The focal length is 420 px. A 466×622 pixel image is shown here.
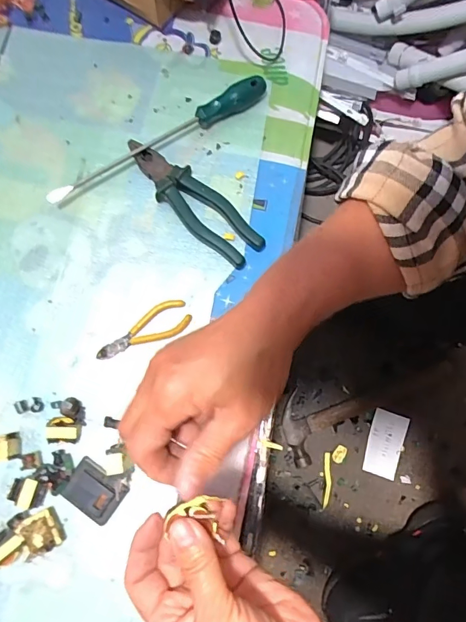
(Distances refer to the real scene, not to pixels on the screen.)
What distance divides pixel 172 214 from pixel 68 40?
0.949ft

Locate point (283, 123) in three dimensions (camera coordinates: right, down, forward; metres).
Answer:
(0.064, -0.236, 0.535)

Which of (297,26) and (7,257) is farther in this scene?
(297,26)

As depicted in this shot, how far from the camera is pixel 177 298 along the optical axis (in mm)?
472

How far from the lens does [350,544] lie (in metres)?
0.695

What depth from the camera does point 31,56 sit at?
54.3 cm

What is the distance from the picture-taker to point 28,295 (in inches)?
18.59

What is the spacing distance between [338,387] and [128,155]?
508 millimetres

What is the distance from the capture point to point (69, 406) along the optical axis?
0.431 metres

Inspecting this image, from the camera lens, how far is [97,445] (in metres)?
0.436

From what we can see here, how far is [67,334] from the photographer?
463mm

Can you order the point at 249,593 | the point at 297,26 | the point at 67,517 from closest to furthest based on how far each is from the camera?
the point at 249,593 < the point at 67,517 < the point at 297,26

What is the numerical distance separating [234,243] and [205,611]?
353mm

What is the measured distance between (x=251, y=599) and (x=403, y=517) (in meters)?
0.548

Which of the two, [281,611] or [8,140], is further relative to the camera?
[8,140]

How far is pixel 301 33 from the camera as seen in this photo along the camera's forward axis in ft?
1.877

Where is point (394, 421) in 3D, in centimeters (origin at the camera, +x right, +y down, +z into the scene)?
(27.8, 19.0, 72.9)

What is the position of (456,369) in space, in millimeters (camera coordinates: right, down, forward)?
(376, 99, 714)

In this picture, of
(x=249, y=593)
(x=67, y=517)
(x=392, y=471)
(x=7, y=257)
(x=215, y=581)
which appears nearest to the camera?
(x=215, y=581)

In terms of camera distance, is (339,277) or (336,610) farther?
(336,610)

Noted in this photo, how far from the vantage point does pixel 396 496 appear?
708 mm

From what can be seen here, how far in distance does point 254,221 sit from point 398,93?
1.541 feet

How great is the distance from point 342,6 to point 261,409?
0.772 meters
